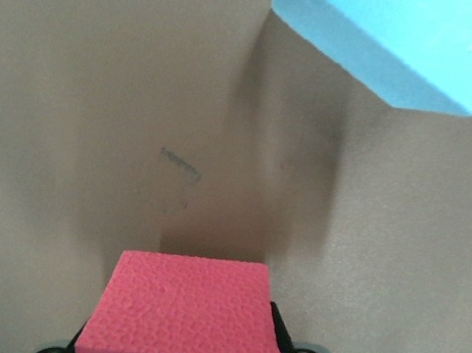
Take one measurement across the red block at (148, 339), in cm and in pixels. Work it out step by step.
Real size ≈ 5.7 cm
Endpoints: (79, 339), (275, 339)
Apparent size = 275 - 79 = 196 px
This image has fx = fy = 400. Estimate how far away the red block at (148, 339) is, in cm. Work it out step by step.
Distance from the camera = focal length · real size / apparent size = 400 · 5.7 / 196 = 11.6 cm
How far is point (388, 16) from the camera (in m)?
0.088
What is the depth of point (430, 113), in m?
0.149
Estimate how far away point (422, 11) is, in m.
0.087
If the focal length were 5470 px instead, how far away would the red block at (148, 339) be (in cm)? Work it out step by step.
Distance from the camera = focal length · real size / apparent size = 5470 · 5.7 / 196 = 159.1 cm
